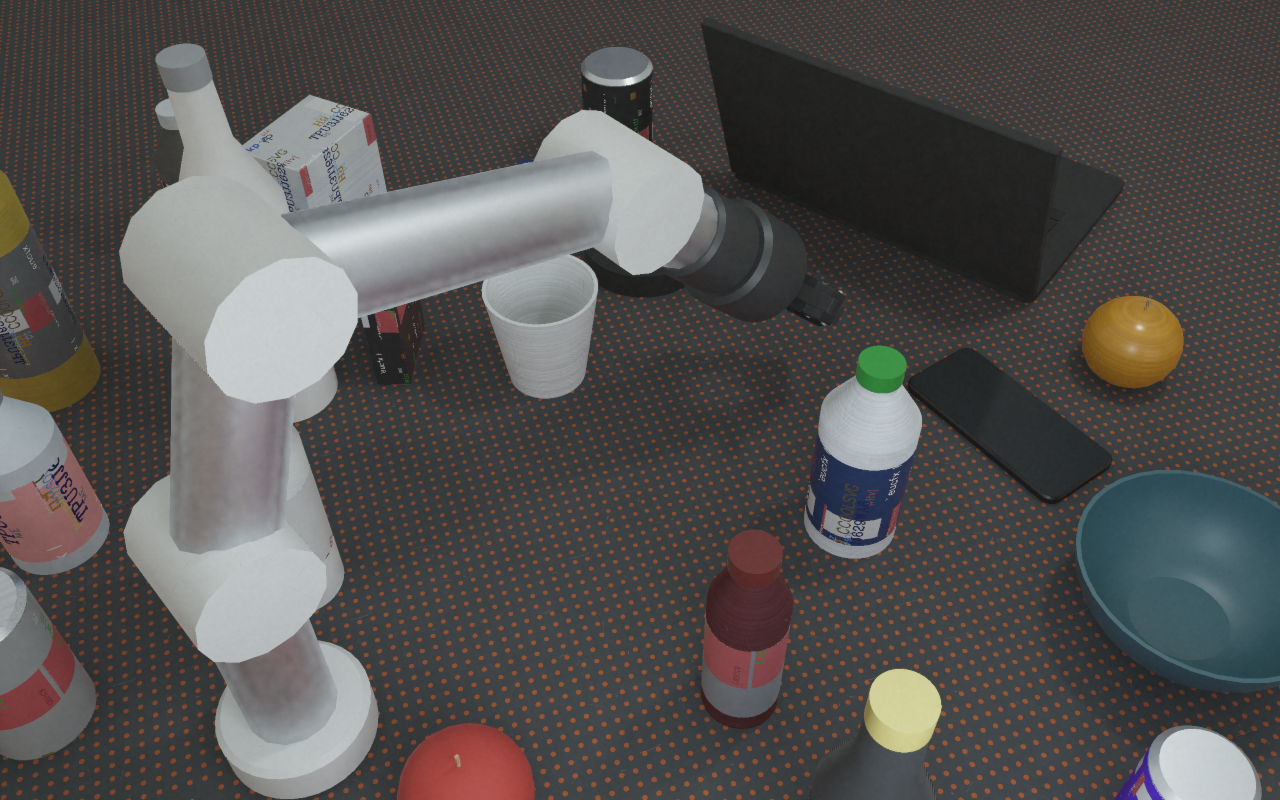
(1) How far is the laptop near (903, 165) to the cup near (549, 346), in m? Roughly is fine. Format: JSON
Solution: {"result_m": 0.33}
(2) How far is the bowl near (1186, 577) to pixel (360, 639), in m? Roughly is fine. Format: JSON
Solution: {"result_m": 0.57}
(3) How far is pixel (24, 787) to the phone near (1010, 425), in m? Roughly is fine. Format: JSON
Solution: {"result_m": 0.73}
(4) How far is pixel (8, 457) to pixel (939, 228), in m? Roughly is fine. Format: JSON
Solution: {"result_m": 0.73}
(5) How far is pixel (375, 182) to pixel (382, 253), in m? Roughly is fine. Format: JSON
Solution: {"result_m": 0.46}
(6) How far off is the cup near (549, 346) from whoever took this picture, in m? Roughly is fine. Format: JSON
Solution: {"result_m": 0.87}
